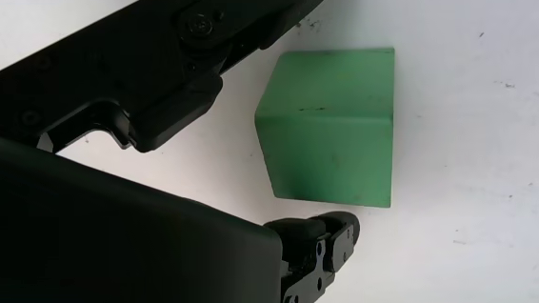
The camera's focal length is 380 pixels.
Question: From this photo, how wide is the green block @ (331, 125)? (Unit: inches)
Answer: 1.9 inches

